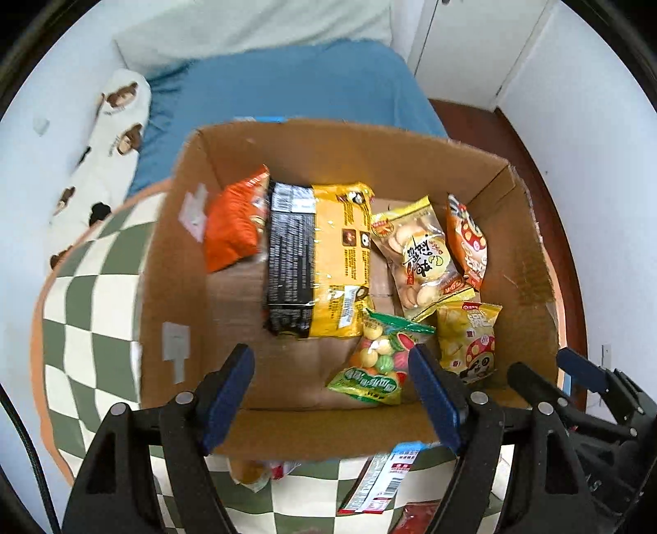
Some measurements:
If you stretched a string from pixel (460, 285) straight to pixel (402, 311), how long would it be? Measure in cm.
6.8 centimetres
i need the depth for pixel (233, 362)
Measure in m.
0.091 metres
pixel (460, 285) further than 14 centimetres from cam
yes
